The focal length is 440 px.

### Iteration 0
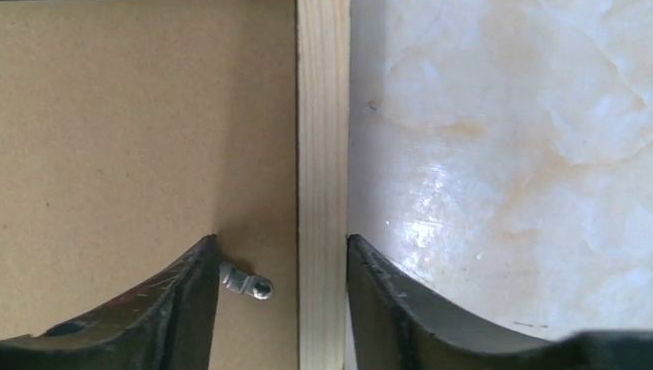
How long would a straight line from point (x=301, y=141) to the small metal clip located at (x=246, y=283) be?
5.6 cm

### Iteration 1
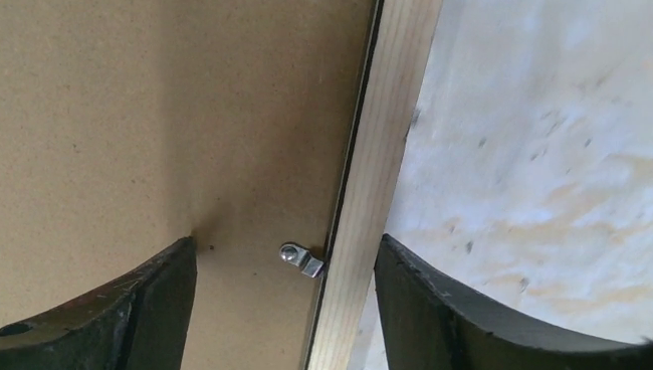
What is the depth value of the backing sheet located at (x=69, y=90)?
12.6 cm
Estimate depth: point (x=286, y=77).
12.9 cm

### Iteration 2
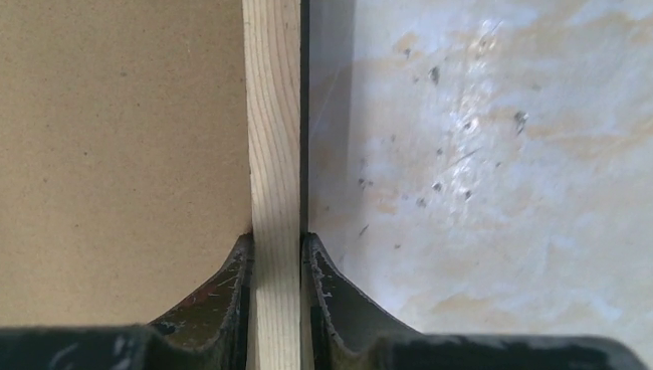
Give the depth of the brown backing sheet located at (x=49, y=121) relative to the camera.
13.8 cm
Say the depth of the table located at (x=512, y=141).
13.9 cm
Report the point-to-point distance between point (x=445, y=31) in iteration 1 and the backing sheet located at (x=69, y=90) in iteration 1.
11.5 cm
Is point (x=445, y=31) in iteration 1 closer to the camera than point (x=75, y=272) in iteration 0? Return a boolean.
true
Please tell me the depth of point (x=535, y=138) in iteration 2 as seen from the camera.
13.8 cm
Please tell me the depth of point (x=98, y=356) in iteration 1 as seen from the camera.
7.0 cm
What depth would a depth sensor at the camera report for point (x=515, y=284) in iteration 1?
17.5 cm
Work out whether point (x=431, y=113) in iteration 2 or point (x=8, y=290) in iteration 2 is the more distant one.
point (x=8, y=290) in iteration 2
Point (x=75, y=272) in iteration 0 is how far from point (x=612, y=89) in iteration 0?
20.0 cm
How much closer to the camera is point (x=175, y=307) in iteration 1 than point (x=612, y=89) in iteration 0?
3.0 cm
